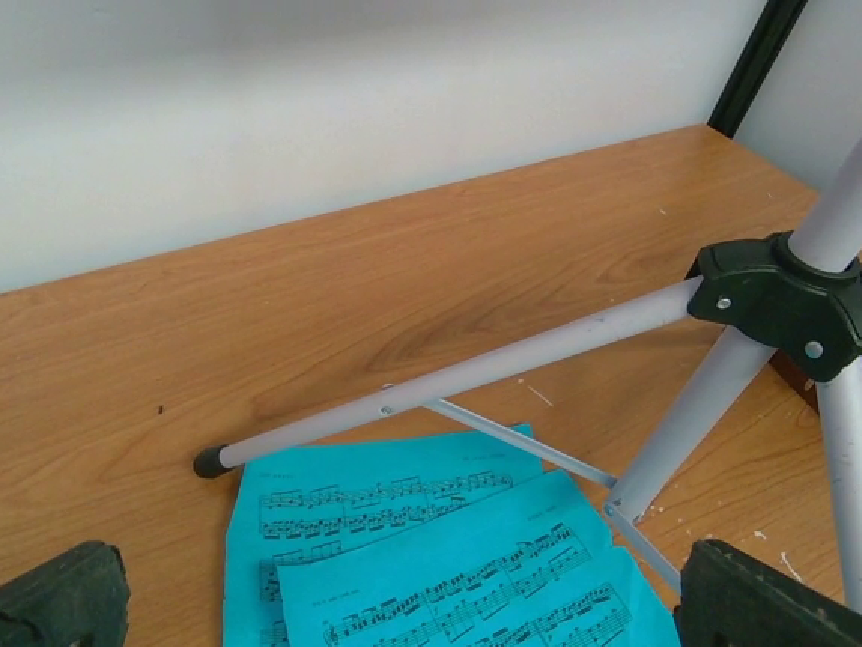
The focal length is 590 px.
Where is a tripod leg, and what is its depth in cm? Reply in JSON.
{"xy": [736, 360], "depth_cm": 22.3}
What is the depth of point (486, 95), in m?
0.585
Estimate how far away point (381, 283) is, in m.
0.516
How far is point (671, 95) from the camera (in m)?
0.718
